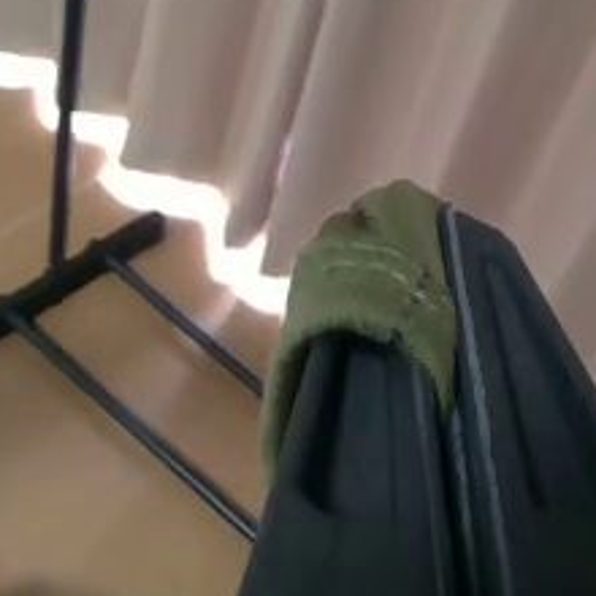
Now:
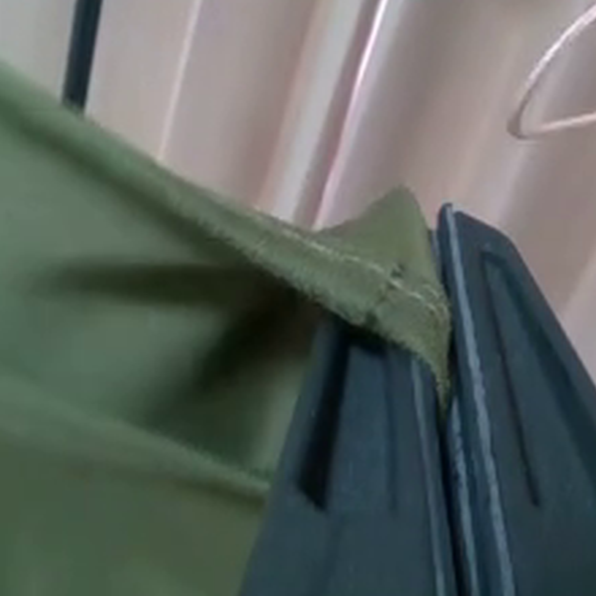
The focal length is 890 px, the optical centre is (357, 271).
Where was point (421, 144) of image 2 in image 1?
out of view
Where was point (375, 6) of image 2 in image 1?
out of view
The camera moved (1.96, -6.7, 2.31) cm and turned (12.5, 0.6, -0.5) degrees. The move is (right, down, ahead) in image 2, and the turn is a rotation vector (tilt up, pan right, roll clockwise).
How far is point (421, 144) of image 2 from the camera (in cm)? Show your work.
Same point in image 1: out of view, so can't triangulate
Depth ≈ 84.6 cm
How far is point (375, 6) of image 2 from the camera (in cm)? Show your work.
Same point in image 1: out of view, so can't triangulate
Depth ≈ 79.8 cm
